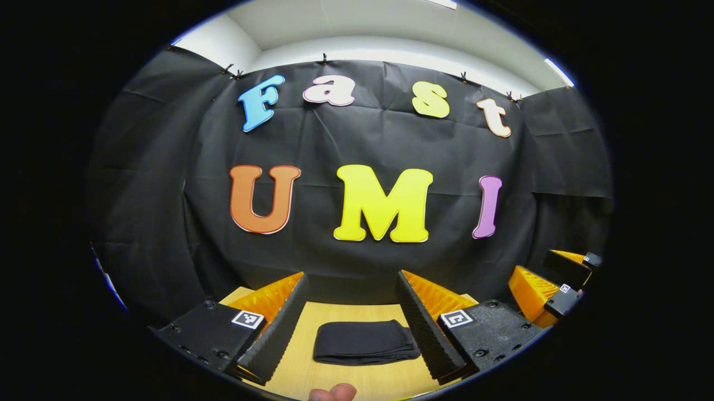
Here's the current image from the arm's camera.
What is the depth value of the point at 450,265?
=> 24.2 inches
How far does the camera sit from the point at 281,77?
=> 21.8 inches
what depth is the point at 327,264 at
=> 23.4 inches
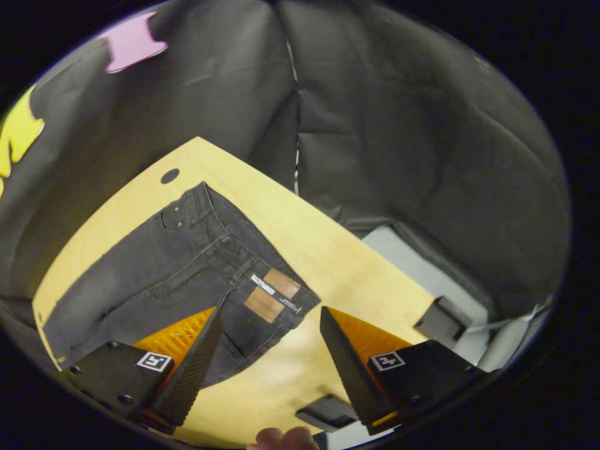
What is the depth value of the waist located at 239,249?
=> 9.6 inches
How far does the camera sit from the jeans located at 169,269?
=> 9.2 inches
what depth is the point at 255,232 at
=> 10.4 inches
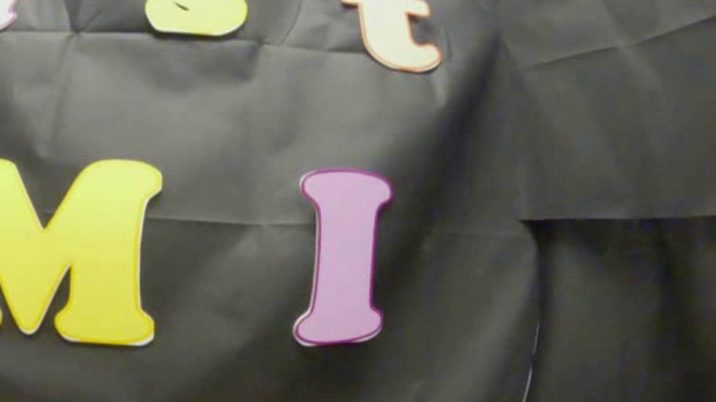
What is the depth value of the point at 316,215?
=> 32.3 inches
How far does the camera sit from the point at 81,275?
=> 23.8 inches
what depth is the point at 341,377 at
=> 31.0 inches
